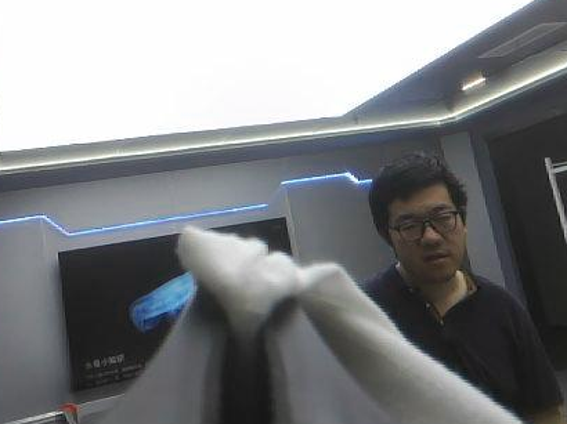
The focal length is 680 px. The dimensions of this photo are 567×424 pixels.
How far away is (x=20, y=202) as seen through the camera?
4397 mm

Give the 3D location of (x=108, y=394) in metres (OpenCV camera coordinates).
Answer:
(-1.027, 1.064, 4.089)

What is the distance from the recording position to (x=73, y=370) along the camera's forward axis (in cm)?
408.3

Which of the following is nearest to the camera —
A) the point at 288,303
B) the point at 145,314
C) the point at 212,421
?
the point at 212,421

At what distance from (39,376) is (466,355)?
10.978ft

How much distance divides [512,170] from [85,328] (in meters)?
3.855

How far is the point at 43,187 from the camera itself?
14.631 feet

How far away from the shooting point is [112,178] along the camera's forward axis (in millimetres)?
4590

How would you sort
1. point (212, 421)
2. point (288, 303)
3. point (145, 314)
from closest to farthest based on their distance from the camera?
point (212, 421)
point (288, 303)
point (145, 314)

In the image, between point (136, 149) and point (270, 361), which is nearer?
point (270, 361)

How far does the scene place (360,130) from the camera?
4.896m

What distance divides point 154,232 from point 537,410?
3429 millimetres

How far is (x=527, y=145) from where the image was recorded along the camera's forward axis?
5850 millimetres

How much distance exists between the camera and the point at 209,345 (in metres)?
0.093

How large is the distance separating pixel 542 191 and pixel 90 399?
3921 millimetres

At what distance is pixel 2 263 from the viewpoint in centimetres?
427.2

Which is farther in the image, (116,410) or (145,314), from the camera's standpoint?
(145,314)

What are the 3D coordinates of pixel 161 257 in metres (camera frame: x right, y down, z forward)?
(-0.787, 0.293, 4.403)

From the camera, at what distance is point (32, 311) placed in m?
4.229

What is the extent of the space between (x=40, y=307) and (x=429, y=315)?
3.357 m

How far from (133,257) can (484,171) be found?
9.705ft

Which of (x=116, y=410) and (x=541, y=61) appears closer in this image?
(x=116, y=410)

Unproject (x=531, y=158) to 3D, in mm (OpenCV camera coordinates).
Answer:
(2058, -460, 5849)
